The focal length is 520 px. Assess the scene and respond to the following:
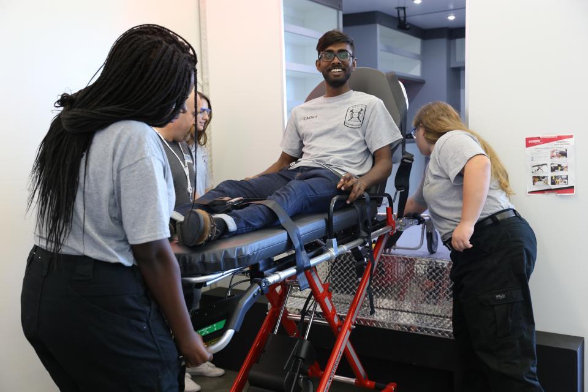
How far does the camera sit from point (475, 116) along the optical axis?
9.68ft

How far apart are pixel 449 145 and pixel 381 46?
533cm

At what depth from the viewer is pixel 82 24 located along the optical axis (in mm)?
3135

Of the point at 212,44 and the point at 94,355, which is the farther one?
the point at 212,44

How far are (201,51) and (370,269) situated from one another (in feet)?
7.75

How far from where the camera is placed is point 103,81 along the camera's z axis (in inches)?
55.1

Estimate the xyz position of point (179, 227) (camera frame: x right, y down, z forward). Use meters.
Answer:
(-0.36, 0.10, 1.64)

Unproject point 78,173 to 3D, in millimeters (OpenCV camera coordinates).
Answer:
(-556, -59, 1340)

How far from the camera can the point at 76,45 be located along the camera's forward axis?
309 cm

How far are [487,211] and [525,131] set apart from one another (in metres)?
0.60

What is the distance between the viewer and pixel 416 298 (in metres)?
3.16

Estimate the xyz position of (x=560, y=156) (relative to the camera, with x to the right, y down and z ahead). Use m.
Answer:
(1.40, -0.21, 2.74)

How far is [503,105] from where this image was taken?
113 inches

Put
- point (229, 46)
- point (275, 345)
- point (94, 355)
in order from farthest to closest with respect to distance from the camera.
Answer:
1. point (229, 46)
2. point (275, 345)
3. point (94, 355)

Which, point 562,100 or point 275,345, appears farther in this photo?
point 562,100

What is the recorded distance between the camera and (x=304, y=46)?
425 cm

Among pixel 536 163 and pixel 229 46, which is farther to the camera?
pixel 229 46

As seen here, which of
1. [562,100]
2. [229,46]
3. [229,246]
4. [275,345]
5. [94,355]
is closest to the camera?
[94,355]

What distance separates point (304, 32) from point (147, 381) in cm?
337

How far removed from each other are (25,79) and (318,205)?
174cm

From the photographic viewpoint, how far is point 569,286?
2785 mm

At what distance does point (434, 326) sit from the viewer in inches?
116

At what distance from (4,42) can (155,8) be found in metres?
1.20
